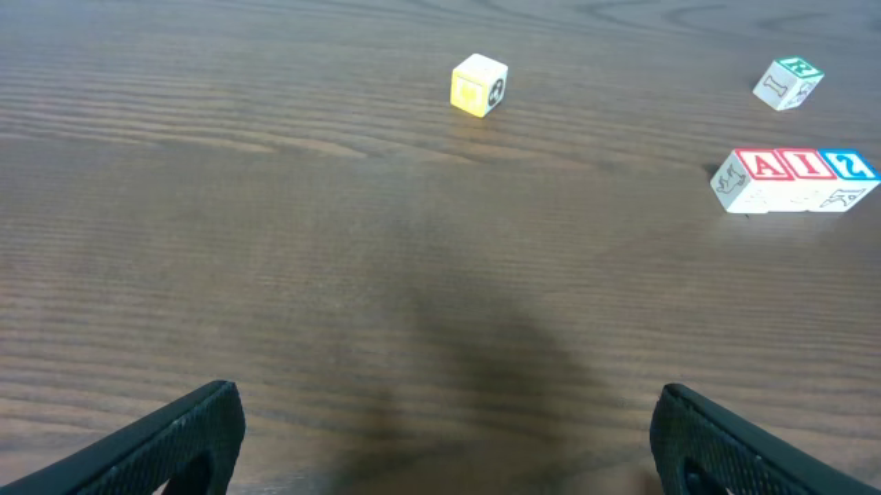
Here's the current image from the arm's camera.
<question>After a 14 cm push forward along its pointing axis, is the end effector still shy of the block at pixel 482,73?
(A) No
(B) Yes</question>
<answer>B</answer>
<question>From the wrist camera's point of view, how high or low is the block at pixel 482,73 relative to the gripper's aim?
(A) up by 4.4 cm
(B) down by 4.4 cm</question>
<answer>A</answer>
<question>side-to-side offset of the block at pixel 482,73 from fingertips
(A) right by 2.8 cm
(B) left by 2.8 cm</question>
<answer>A</answer>
